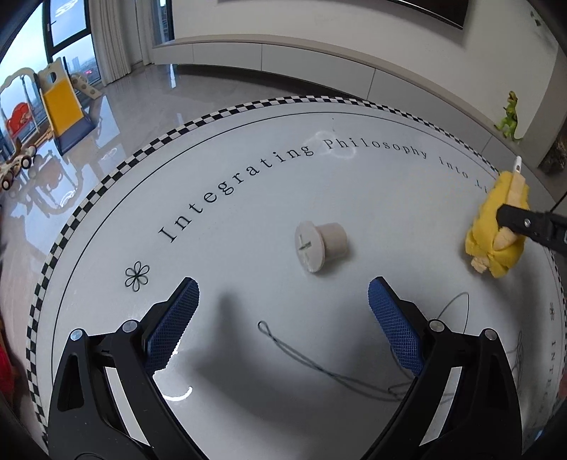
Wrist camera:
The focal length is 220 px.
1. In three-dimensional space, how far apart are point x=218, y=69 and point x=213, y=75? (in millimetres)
approximately 112 mm
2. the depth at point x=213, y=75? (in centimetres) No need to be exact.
approximately 143 cm
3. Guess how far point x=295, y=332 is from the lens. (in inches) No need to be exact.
approximately 5 in
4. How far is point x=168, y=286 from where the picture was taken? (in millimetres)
approximately 129 mm
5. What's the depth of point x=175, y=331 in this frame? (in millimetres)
approximately 79 mm
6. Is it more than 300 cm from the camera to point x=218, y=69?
no
